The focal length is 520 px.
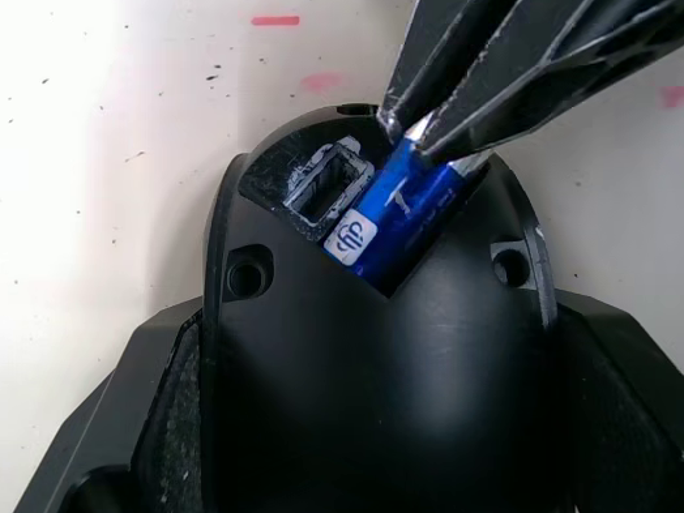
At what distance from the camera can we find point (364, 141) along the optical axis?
0.084 meters

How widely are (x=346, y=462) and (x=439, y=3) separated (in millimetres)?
67

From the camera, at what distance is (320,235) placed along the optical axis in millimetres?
80

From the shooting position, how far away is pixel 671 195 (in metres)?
0.111

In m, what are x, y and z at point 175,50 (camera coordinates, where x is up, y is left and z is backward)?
(0.048, 0.039, -0.117)

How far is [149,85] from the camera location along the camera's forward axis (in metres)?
0.114

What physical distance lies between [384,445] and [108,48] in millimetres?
106

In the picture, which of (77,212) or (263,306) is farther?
(77,212)

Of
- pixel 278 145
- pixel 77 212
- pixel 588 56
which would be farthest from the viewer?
pixel 77 212

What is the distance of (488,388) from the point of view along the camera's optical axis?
78 millimetres

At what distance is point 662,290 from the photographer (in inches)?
4.20

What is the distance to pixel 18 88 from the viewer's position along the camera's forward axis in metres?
0.113

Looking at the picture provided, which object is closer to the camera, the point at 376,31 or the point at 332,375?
the point at 332,375

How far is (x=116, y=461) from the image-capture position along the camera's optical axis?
0.055 m

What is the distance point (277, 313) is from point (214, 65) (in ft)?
0.223

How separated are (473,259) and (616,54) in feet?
0.111

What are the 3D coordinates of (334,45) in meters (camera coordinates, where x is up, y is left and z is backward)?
(0.049, 0.002, -0.118)

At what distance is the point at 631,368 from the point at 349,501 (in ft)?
0.141

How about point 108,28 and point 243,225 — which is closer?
point 243,225

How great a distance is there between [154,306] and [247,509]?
0.045 m

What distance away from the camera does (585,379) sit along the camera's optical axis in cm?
7.4

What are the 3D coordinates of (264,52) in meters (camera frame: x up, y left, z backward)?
(0.047, 0.018, -0.117)

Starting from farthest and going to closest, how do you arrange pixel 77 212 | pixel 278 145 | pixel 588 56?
1. pixel 77 212
2. pixel 278 145
3. pixel 588 56
